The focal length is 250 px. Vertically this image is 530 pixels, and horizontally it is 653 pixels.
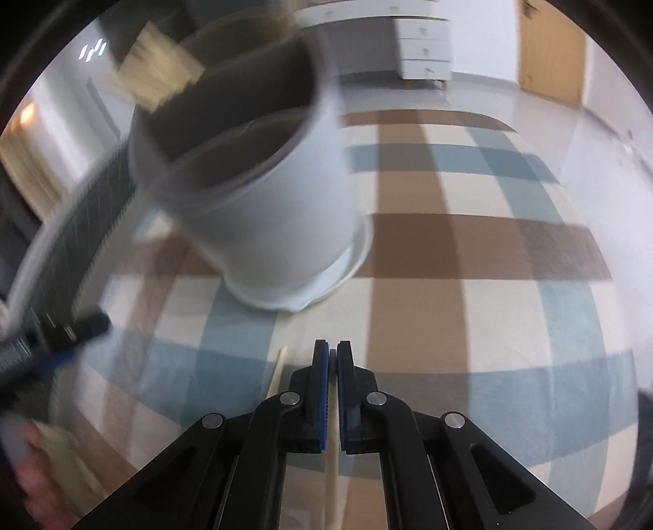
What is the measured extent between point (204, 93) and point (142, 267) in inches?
9.37

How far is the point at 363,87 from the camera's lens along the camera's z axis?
1.403 m

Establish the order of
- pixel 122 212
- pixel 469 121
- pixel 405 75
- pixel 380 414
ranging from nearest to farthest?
pixel 380 414
pixel 469 121
pixel 122 212
pixel 405 75

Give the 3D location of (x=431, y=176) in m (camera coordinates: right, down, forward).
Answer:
(0.096, -0.104, 0.217)

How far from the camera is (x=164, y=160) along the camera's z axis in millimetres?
107

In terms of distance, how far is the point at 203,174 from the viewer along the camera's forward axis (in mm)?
96

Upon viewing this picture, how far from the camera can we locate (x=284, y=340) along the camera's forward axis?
159mm

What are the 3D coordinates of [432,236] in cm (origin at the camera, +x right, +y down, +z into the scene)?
(7.6, -3.5, 17.8)

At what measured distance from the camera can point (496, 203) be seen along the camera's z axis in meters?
0.184

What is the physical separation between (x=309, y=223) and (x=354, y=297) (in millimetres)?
68

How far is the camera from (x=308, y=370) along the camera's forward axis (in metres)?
0.097

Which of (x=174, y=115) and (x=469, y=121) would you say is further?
(x=469, y=121)

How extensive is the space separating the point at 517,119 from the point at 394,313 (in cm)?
162.0

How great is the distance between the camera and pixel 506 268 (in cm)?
15.1

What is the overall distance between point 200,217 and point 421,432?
0.112 metres

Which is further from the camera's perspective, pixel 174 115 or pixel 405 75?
pixel 405 75

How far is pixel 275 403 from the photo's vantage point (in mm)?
76

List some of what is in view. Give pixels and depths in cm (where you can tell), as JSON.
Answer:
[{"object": "white cylindrical utensil holder", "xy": [269, 195], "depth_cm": 9.0}, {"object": "wooden door", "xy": [550, 49]}, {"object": "chopstick", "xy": [333, 440], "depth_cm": 11.2}, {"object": "pale wooden utensil", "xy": [163, 77]}]
